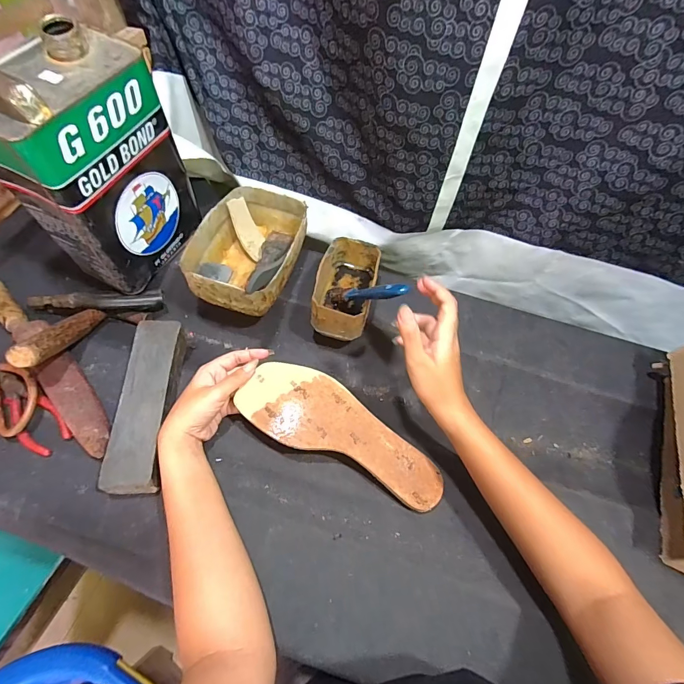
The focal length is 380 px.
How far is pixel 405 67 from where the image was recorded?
474 mm

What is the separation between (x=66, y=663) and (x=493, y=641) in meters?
0.578

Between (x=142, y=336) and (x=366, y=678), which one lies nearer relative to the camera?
(x=366, y=678)

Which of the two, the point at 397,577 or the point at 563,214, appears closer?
the point at 397,577

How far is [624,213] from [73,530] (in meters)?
0.834

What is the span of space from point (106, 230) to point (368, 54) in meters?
0.388

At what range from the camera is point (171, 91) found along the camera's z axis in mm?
583

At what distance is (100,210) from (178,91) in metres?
0.312

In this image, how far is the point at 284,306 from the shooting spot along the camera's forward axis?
0.540 metres

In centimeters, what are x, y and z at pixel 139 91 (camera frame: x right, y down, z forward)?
(-20.8, -25.6, 38.9)

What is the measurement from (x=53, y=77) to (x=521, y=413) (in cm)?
63.4

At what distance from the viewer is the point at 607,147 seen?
533mm

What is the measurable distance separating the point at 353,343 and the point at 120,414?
29.2cm

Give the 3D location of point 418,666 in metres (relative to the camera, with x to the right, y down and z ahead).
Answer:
(0.068, 0.291, 0.341)

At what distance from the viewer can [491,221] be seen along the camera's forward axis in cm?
67.8

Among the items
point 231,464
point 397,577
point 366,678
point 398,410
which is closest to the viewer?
point 366,678

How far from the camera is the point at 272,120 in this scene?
0.643m

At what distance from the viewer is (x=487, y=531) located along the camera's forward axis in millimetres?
407

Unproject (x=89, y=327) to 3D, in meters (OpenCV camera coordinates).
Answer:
(-0.320, -0.018, 0.482)

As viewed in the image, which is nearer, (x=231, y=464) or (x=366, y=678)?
(x=366, y=678)

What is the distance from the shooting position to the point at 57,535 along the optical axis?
0.379 metres

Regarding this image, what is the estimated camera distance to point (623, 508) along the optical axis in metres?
0.428

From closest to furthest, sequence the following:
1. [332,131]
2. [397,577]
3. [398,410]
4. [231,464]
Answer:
[397,577] < [231,464] < [398,410] < [332,131]
